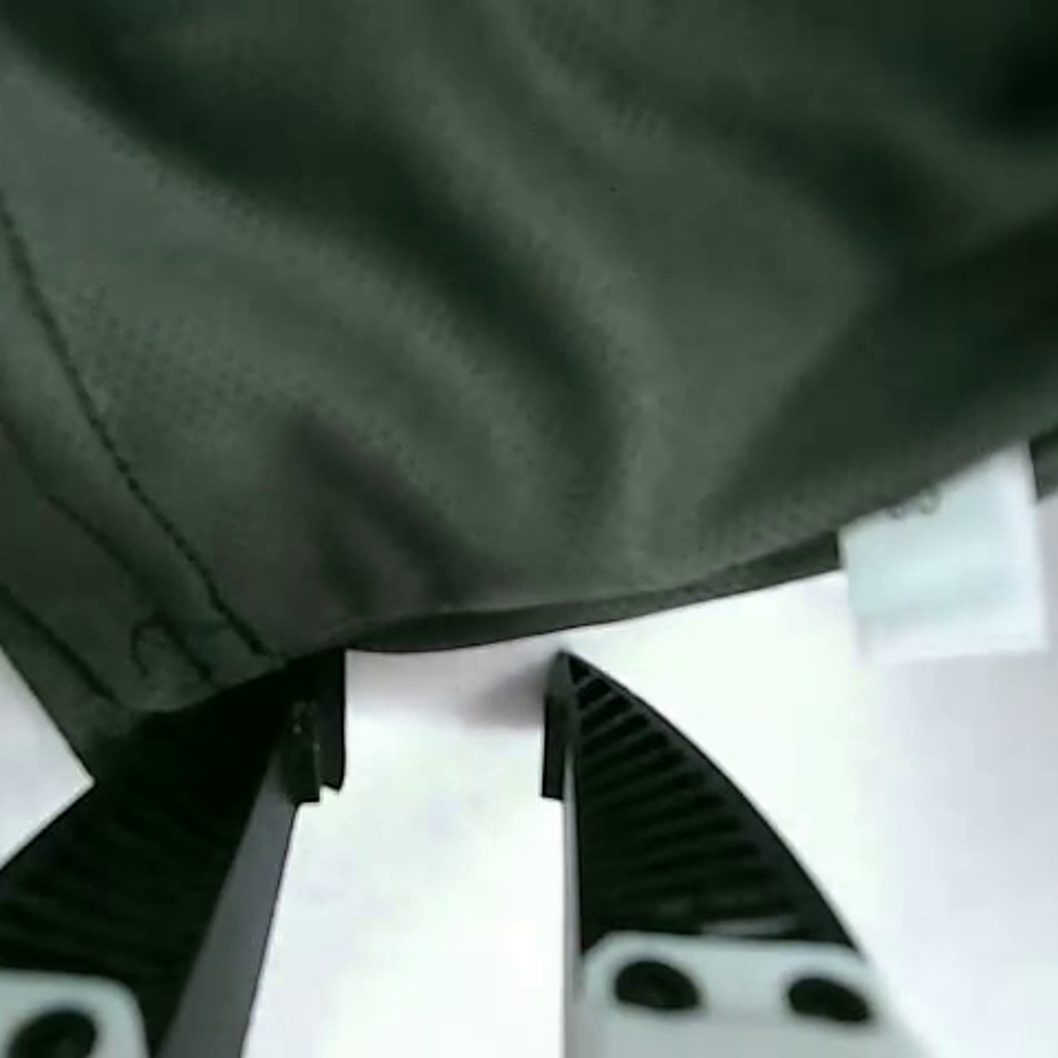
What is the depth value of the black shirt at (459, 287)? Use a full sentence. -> The range from the camera to the black shirt at (459, 287) is 3.9 inches.
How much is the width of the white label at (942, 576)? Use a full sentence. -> Width-wise, the white label at (942, 576) comes in at 0.8 inches.
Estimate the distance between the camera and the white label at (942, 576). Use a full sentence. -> In this image, the depth of the white label at (942, 576) is roughly 4.5 inches.
